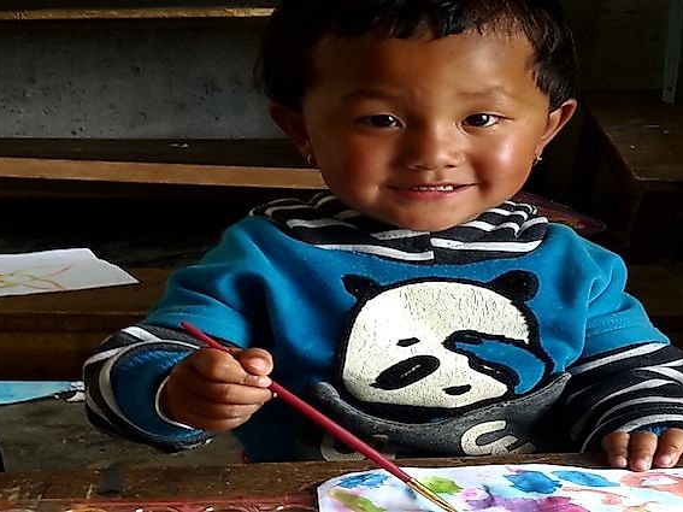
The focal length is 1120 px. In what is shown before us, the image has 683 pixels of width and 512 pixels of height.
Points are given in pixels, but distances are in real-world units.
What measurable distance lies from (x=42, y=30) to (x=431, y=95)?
273cm

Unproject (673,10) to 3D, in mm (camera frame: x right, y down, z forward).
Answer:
(603, -446, 2018)

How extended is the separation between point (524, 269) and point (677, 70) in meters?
1.32

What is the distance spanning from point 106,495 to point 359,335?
238 mm

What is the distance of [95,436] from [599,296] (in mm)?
1430

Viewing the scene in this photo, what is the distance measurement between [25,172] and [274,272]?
1.73m

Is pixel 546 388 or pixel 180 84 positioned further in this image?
pixel 180 84

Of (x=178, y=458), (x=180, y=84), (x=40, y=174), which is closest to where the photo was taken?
(x=178, y=458)

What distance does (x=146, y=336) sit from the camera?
0.75 meters

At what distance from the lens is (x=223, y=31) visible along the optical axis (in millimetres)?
3307

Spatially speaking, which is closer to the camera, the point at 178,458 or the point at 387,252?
the point at 387,252

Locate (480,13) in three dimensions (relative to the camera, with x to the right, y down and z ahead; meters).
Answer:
(0.09, -0.16, 0.75)

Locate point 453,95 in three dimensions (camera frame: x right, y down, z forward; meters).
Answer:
(0.07, -0.10, 0.72)

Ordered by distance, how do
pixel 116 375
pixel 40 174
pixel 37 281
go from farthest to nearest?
pixel 40 174, pixel 37 281, pixel 116 375

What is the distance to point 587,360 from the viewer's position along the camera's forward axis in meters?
0.83

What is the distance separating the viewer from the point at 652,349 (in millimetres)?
809

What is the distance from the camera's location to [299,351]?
806mm

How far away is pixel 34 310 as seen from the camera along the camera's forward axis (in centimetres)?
123

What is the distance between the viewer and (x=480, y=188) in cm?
77

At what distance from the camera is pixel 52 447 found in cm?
204

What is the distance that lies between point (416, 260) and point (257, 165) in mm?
1929

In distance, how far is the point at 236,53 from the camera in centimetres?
334

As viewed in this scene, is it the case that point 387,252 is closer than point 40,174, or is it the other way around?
point 387,252
